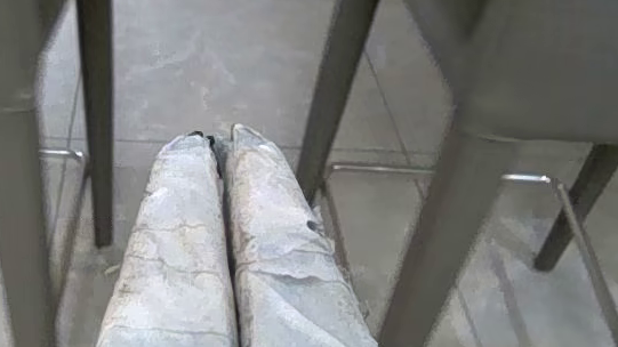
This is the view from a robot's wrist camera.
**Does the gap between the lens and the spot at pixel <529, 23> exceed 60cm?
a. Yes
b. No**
b

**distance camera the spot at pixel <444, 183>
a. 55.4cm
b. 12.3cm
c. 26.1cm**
a

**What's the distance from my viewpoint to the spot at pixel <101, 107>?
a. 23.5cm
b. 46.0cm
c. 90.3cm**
c

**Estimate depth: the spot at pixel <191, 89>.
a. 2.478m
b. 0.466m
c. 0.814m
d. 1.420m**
d

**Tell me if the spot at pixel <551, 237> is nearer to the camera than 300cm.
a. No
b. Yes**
b

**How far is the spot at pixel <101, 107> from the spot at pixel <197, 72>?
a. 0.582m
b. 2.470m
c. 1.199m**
a

